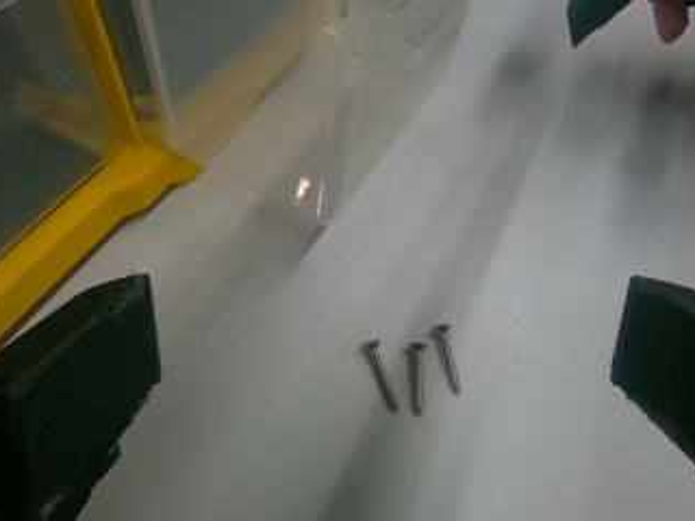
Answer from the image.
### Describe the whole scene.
Three small screws lie side by side on a white surface, with dark gripper fingers at the left and right edges. Behind them is a clear plastic container, next to something with a yellow frame and transparent panels. At the top right, a fingertip and another dark piece are partly visible.

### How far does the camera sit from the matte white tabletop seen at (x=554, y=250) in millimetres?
206

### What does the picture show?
Three metal screws lie on a white surface between two dark gripper fingers, near a clear plastic container and a yellow-framed object.

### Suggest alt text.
Three screws on a white surface, seen between dark gripper fingers.

